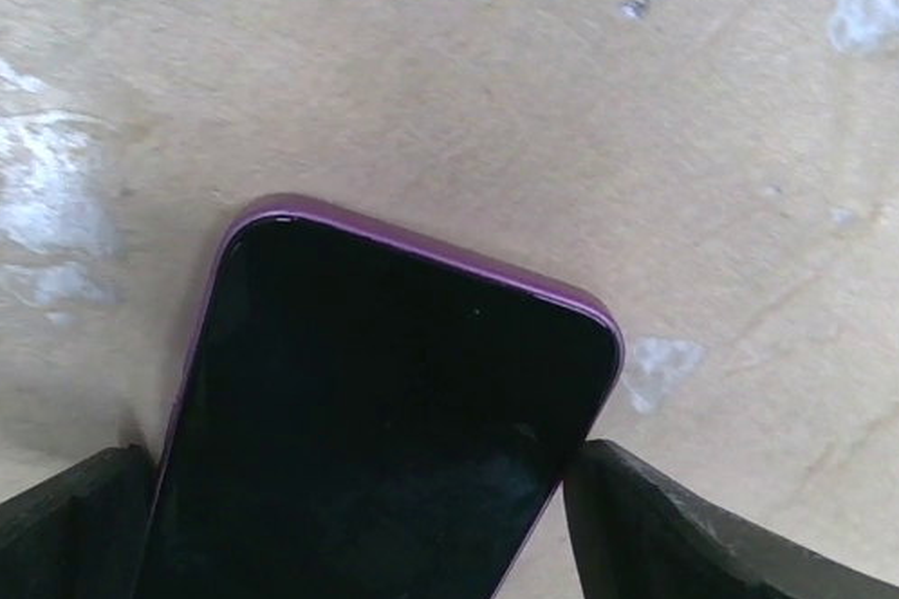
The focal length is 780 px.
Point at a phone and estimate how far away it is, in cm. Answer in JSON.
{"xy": [403, 368], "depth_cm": 13.3}
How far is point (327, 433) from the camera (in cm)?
13.9
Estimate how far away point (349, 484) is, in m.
0.144
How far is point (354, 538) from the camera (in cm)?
15.0
